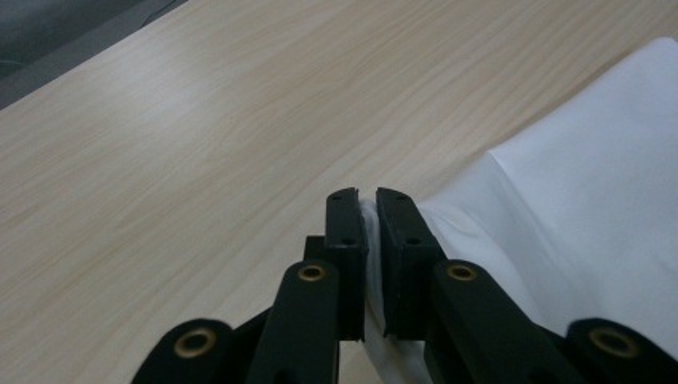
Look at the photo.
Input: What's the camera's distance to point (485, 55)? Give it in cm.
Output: 26.5
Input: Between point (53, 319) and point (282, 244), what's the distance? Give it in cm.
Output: 14.4
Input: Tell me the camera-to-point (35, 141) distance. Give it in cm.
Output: 27.0
